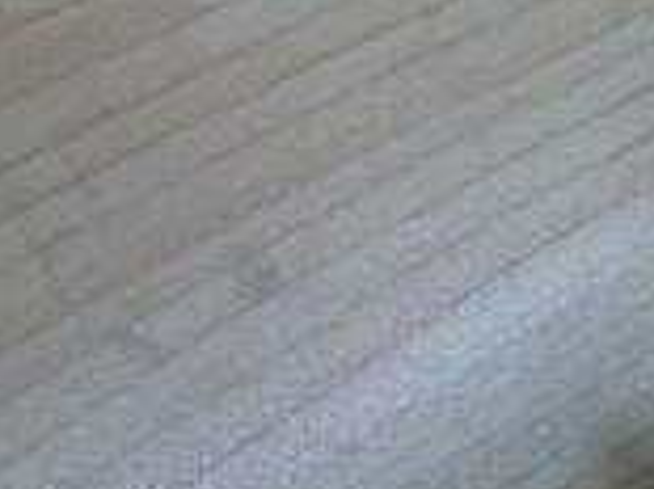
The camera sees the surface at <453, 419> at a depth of 10.6 cm.
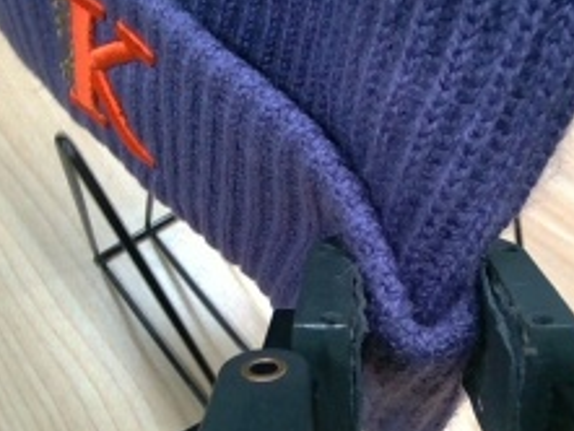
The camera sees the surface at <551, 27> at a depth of 5.9 cm.
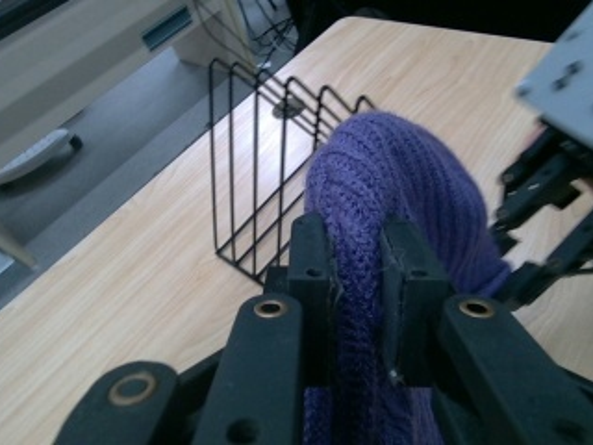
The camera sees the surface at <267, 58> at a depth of 183.5 cm.
